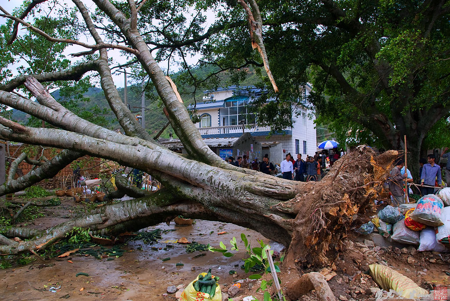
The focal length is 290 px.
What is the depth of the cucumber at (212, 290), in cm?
257.8
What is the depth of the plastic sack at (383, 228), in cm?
455.1
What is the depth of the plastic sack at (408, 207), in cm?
482.4
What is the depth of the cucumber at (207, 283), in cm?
259.2
